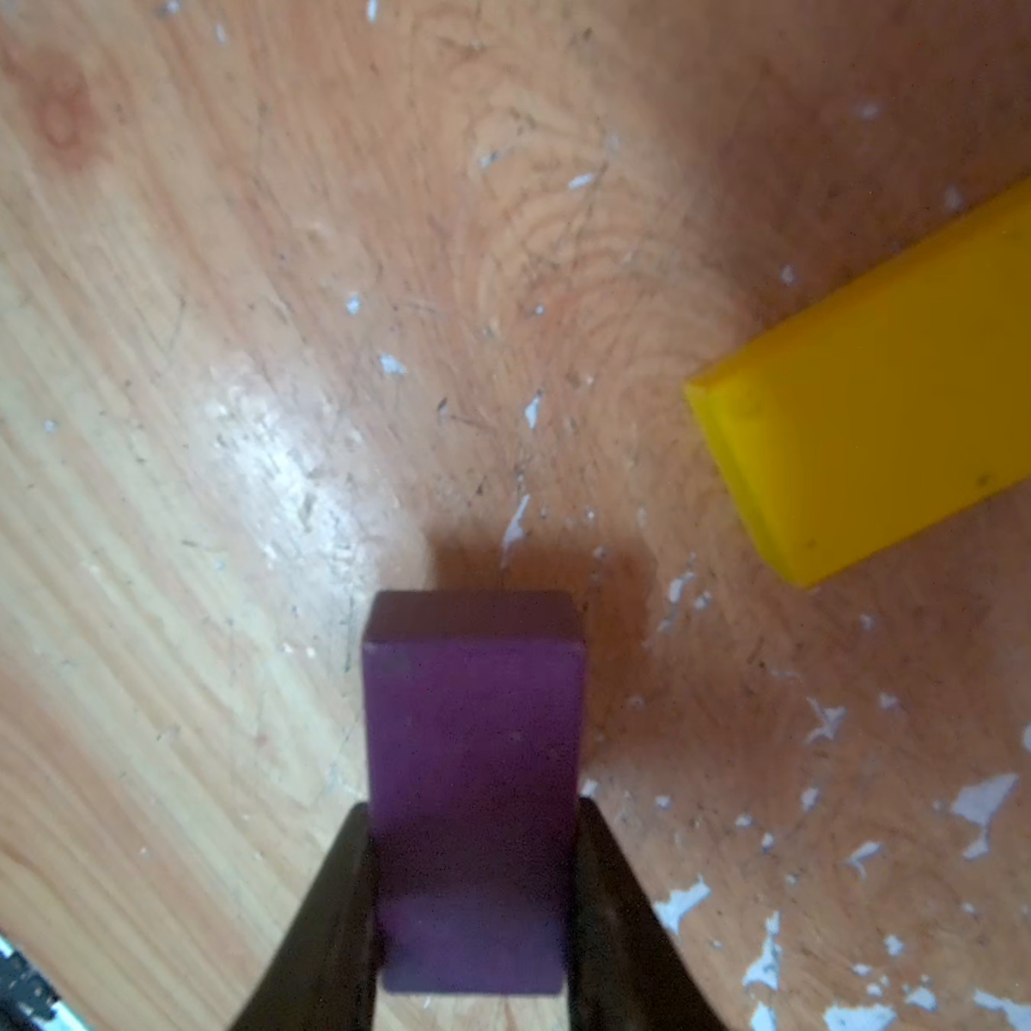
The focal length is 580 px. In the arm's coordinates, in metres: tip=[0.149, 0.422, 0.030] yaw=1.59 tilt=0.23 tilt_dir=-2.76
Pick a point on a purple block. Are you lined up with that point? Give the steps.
Purple block: pixel (474, 759)
Spot straight below the gripper: (477, 835)
Offset right in the picture ≈ 0.000 m
Offset up in the picture ≈ 0.021 m
Picture right, in the arm's axes = (cos(yaw), sin(yaw)) = (cos(1.59), sin(1.59)) = (-0.019, 1.000)
Picture up, in the arm's axes = (-sin(yaw), cos(yaw)) = (-1.000, -0.019)
Move = offset right × picture right + offset up × picture up = 0.000 × (-0.019, 1.000) + 0.021 × (-1.000, -0.019) = (-0.021, 0.000) m
New position = tip + move = (0.149, 0.422) + (-0.021, 0.000) = (0.128, 0.422) m
Length of the move = √((-0.021)² + 0.000²) = 0.021 m
Lined up (within 0.02 m)? 0.021 ≥ 0.02, so no
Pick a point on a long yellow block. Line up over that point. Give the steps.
Long yellow block: pixel (978, 347)
Spot straight below the gripper: (477, 835)
Offset right in the picture ≈ 0.062 m
Offset up in the picture ≈ 0.073 m
Picture right, in the arm's axes = (cos(yaw), sin(yaw)) = (cos(1.59), sin(1.59)) = (-0.019, 1.000)
Picture up, in the arm's axes = (-sin(yaw), cos(yaw)) = (-1.000, -0.019)
Move = offset right × picture right + offset up × picture up = 0.062 × (-0.019, 1.000) + 0.073 × (-1.000, -0.019) = (-0.074, 0.061) m
New position = tip + move = (0.149, 0.422) + (-0.074, 0.061) = (0.075, 0.483) m
Length of the move = √((-0.074)² + 0.061²) = 0.096 m
Already lined up (within 0.02 m)? 0.096 ≥ 0.02, so no
